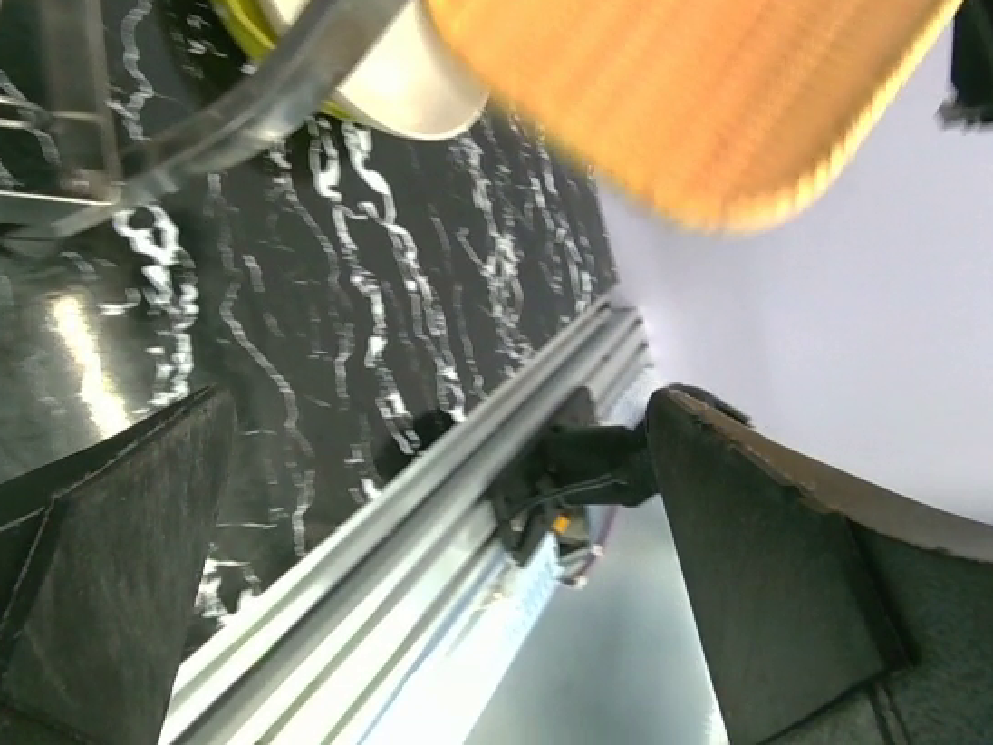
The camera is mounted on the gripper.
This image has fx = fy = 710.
Lining my fingers up with the cream plate at pixel 408,87 takes a sideways move of 2.8 centimetres to the left.
The camera sees the cream plate at pixel 408,87 at a depth of 43.3 centimetres.
Measured left/right from the fingertips, the orange woven wicker plate at pixel 707,33 sits 9.2 centimetres to the right.
The z-distance from the camera to the orange woven wicker plate at pixel 707,33 is 25.2 centimetres.
